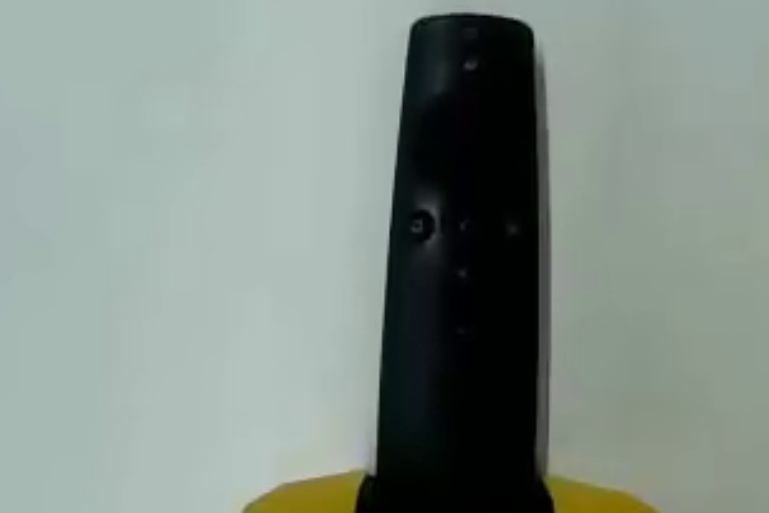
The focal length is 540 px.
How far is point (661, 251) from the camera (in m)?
0.14
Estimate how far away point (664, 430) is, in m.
0.13
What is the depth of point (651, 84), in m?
0.16
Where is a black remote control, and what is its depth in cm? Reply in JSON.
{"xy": [456, 453], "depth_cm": 10.9}
